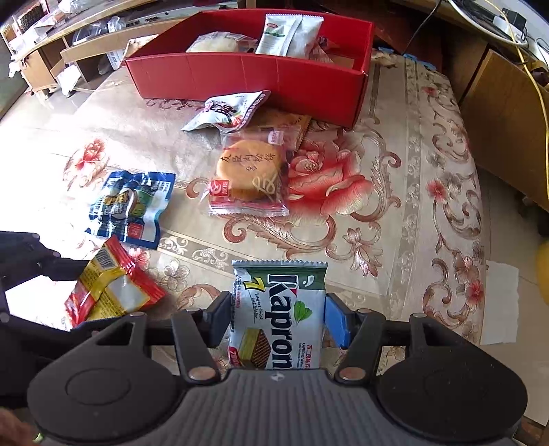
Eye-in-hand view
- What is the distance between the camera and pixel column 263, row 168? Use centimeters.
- 19.2 centimeters
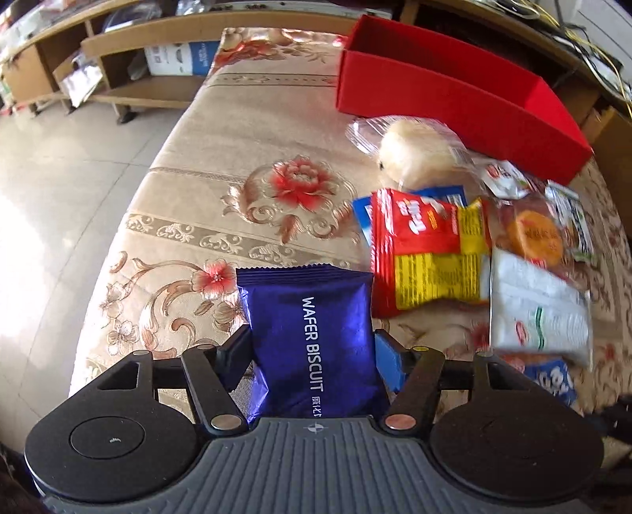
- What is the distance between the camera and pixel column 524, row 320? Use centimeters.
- 15.7 centimeters
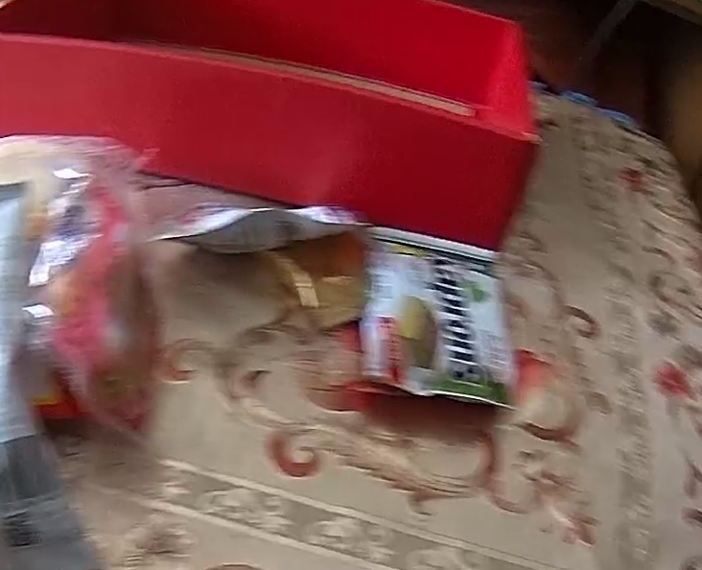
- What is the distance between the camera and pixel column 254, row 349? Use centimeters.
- 27.3 centimeters
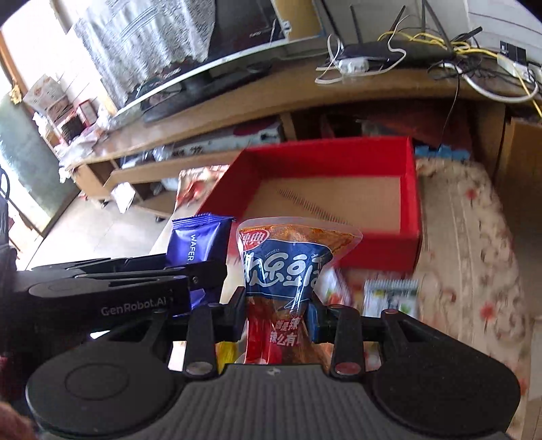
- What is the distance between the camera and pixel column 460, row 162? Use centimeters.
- 30.9 centimeters
